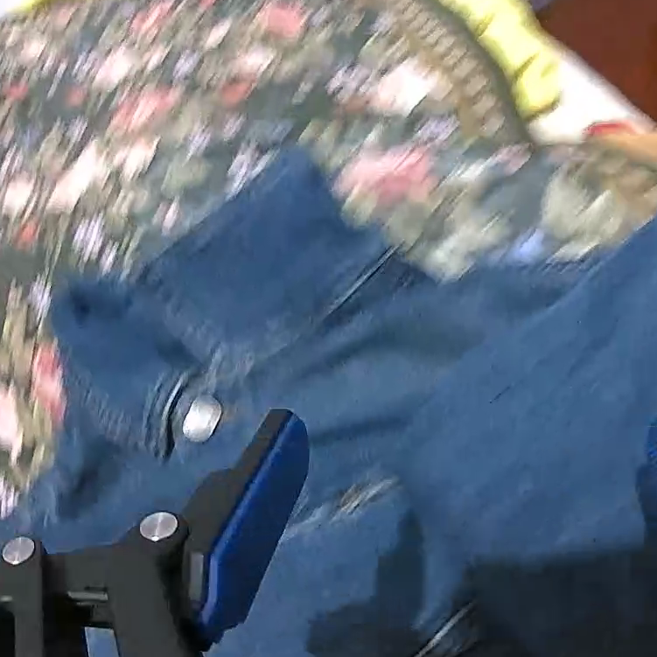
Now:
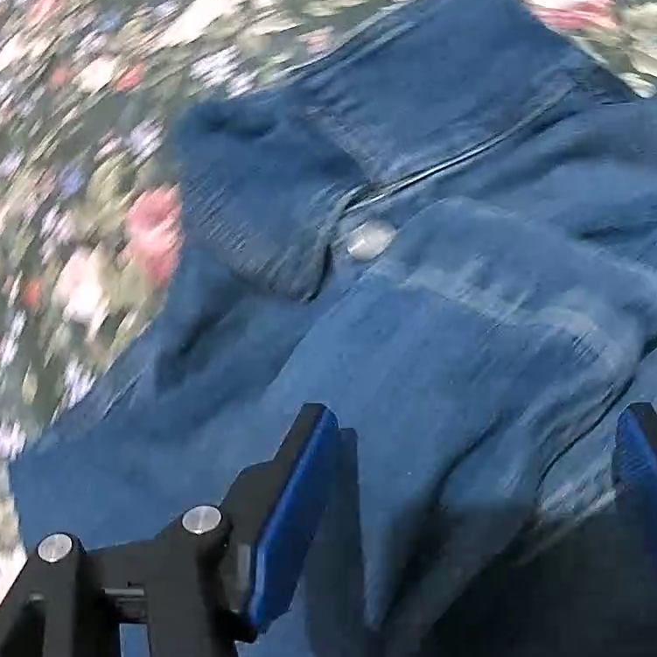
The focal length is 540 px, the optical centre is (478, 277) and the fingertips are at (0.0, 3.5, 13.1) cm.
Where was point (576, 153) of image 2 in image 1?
[367, 346]
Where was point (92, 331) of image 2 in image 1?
[13, 456]
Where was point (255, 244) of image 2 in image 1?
[116, 417]
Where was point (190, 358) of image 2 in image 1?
[81, 496]
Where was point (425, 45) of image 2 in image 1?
[242, 240]
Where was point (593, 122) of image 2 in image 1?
[383, 316]
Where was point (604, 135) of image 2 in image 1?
[391, 329]
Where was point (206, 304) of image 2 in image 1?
[88, 458]
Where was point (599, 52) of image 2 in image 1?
[410, 230]
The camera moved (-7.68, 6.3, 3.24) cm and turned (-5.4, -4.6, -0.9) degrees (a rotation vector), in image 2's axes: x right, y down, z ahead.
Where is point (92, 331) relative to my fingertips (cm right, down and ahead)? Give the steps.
Match in image 1: (13, 456)
Lens distortion: too large to triangulate
Depth by eye ≈ 25.9 cm
Right of the camera ≈ -22.9 cm
Down from the camera ≈ 3.2 cm
From the fingertips = (right, down, depth) − fingertips = (-22.9, 3.2, 25.9) − (0.0, 3.5, 13.1) = (-22.9, -0.3, 12.8) cm
Would closing now pinch that exact spot? no
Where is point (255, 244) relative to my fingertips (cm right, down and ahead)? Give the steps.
Match in image 1: (116, 417)
Lens distortion: too large to triangulate
Depth by eye ≈ 22.1 cm
Right of the camera ≈ -9.7 cm
Down from the camera ≈ -1.5 cm
From the fingertips = (right, down, depth) − fingertips = (-9.7, -1.5, 22.1) − (0.0, 3.5, 13.1) = (-9.7, -5.0, 9.0) cm
Would closing now pinch that exact spot? no
